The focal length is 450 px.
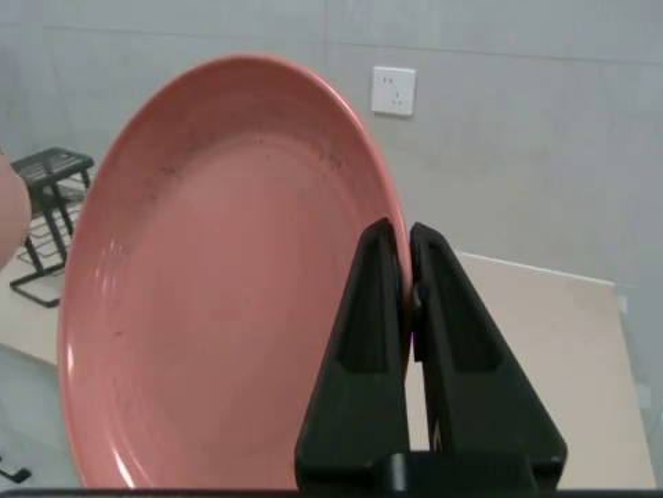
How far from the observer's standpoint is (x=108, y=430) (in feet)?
0.590

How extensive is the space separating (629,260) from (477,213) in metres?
0.289

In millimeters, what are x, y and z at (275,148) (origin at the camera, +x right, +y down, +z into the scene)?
(-20, -35, 160)

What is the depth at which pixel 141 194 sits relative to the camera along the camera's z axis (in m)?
0.187

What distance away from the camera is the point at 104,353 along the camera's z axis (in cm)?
18.8

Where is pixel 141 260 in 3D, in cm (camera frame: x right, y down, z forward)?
(-7.7, 0.5, 18.9)

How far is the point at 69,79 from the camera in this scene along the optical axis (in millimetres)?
1156

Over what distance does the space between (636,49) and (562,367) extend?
48.8 centimetres

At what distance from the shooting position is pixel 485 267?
0.814 meters

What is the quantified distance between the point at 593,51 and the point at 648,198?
0.264 metres

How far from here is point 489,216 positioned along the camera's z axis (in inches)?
33.35

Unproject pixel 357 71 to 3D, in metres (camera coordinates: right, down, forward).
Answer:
(0.047, -0.331, 0.830)

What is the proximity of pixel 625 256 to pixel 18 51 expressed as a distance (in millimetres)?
1483

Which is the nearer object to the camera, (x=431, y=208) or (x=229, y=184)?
(x=229, y=184)

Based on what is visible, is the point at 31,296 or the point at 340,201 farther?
the point at 31,296

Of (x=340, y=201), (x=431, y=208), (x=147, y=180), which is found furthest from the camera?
(x=431, y=208)

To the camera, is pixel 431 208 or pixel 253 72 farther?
pixel 431 208

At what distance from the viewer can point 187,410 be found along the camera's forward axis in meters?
0.170

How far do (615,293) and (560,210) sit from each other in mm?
198

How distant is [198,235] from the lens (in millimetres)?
178

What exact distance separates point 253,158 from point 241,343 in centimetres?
6.7

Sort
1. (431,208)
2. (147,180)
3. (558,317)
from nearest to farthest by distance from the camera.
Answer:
(147,180) → (558,317) → (431,208)

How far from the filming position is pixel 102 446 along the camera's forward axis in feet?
0.581
